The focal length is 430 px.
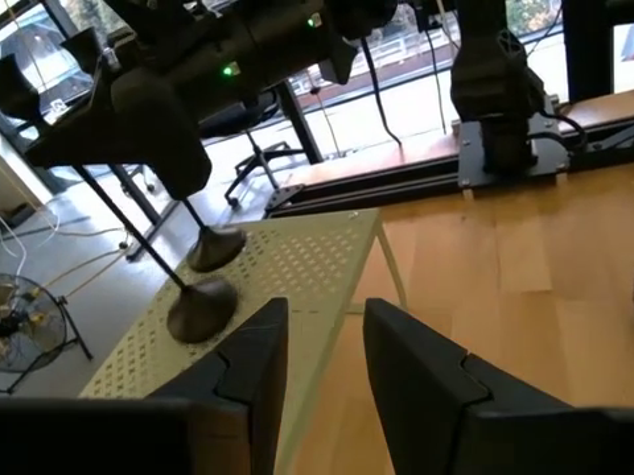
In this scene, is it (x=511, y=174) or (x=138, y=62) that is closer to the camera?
(x=138, y=62)

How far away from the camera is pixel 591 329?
1.254 ft

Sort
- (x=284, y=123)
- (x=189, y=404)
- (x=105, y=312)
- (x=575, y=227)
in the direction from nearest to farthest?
(x=189, y=404) < (x=575, y=227) < (x=105, y=312) < (x=284, y=123)

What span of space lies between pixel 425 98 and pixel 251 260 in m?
2.75

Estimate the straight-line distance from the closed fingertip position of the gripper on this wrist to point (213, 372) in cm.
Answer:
4.8

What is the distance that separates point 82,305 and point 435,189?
2543 millimetres

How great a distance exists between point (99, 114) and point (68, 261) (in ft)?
11.06

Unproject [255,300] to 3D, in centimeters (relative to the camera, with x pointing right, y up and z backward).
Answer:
(-5.3, -5.4, -36.5)

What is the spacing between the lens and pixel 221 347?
74mm

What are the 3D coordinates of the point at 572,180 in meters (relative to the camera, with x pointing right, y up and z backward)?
(0.305, 0.069, -0.534)

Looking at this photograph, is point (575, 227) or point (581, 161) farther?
point (581, 161)

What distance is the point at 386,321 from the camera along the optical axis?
90 millimetres

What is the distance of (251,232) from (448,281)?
22.3 cm

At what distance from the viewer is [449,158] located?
641 millimetres

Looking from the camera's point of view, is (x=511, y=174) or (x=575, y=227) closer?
(x=575, y=227)

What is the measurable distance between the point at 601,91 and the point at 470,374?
95.5 cm

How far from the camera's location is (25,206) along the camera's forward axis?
432.2 cm

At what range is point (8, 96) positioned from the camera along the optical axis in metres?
0.27

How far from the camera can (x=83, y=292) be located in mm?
2630

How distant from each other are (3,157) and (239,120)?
3.18 metres

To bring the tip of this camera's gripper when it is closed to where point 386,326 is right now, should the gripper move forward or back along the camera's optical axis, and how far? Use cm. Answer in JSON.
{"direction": "back", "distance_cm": 2.2}

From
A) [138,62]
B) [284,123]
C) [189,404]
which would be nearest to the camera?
[189,404]

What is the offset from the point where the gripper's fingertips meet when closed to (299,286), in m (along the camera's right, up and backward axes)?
(-0.017, -0.021, -0.248)

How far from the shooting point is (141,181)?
11.452 ft

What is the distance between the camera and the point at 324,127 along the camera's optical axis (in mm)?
2853

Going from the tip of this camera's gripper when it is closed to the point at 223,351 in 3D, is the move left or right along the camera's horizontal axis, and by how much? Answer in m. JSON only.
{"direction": "left", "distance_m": 0.018}

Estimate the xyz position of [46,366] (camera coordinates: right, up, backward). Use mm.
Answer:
(-1438, -686, -2151)
